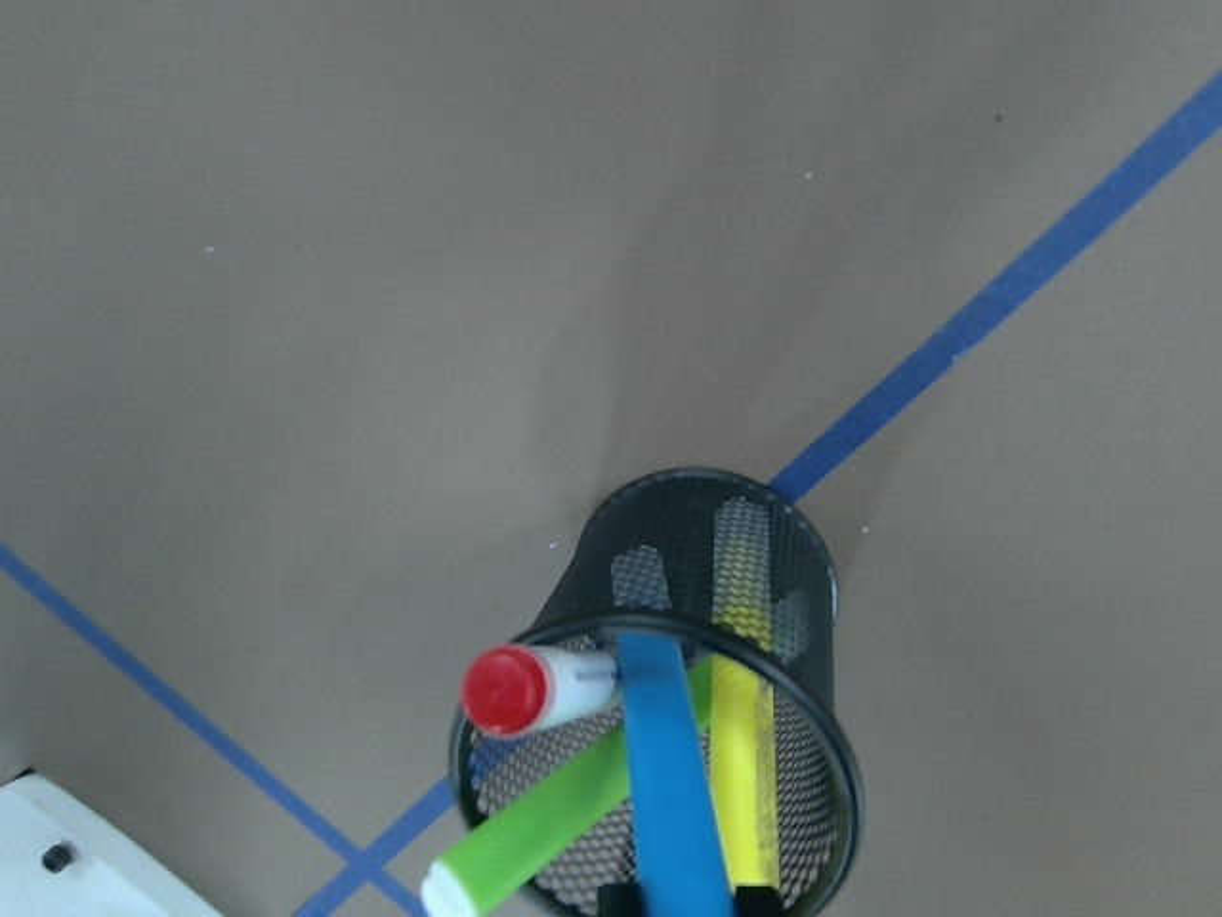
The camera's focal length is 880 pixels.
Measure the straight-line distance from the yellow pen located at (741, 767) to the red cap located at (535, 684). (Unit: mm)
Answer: 57
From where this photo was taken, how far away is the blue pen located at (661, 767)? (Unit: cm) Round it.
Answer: 16
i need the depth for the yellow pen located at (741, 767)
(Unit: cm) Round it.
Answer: 19
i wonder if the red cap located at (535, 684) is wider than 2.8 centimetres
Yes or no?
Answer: No.
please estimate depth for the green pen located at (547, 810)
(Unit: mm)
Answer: 167
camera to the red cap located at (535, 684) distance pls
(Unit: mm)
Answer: 163
